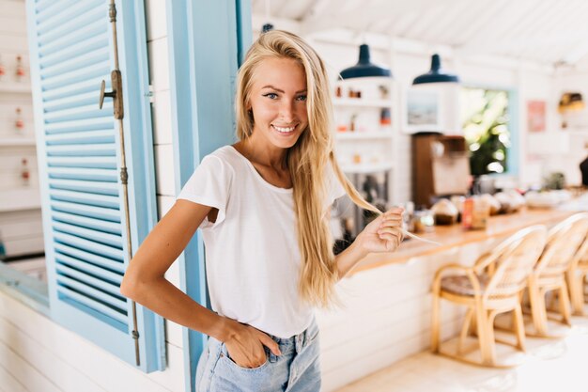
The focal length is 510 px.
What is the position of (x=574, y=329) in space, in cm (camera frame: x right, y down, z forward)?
(228, 108, 418)

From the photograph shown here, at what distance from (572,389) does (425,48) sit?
19.2 feet

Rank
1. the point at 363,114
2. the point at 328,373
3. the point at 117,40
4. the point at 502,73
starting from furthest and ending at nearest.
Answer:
the point at 502,73, the point at 363,114, the point at 328,373, the point at 117,40

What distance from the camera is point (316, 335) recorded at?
1556 millimetres

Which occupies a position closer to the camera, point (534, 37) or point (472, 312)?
point (472, 312)

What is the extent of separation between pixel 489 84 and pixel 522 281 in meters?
6.25

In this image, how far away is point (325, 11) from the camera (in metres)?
6.13

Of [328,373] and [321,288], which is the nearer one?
[321,288]

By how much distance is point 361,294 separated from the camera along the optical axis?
3307 millimetres

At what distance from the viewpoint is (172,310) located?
1.27 metres

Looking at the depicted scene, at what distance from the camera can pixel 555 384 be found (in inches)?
127

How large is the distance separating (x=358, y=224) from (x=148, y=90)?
3.72 m

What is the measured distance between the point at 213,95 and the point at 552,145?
30.2 feet

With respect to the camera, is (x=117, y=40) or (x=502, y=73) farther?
(x=502, y=73)

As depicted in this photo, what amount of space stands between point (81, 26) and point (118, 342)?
1.17 m

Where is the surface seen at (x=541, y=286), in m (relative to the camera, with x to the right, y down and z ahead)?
(1.95, 0.71, 4.05)

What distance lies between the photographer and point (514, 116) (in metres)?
9.66

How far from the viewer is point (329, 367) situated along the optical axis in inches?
123

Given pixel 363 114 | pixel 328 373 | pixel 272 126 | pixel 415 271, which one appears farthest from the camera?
pixel 363 114

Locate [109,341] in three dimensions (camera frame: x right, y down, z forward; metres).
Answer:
(-0.69, 0.54, 1.92)

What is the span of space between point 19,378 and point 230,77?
236 cm

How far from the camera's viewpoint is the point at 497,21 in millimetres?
7656

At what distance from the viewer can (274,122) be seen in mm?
1379
